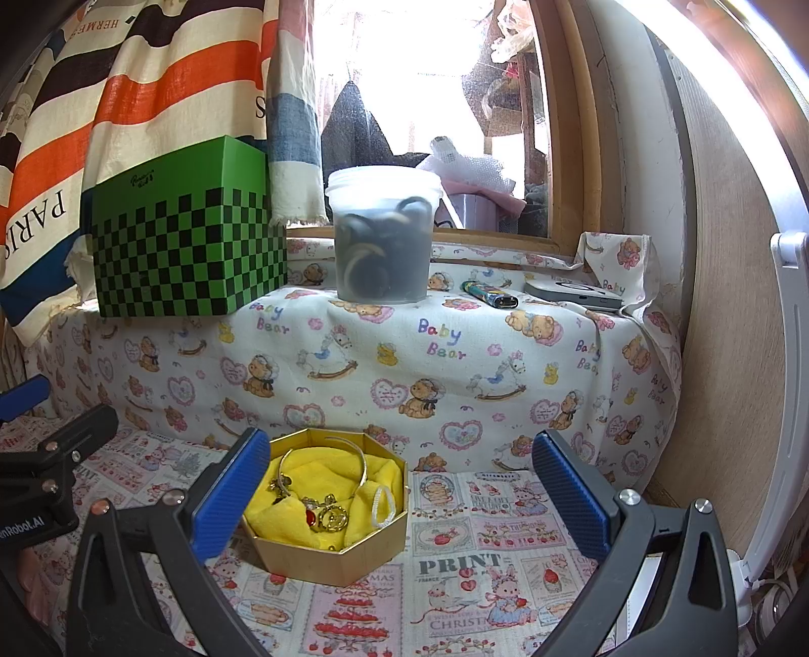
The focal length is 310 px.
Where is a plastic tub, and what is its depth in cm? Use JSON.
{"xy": [383, 208], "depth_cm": 20.8}
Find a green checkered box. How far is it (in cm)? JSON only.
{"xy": [183, 236], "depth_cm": 17.4}
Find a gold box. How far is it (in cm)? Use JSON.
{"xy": [321, 566], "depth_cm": 13.3}
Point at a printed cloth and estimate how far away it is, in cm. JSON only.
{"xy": [453, 382], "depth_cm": 23.0}
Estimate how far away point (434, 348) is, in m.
0.219
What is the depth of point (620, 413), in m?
0.242
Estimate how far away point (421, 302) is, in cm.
24.2
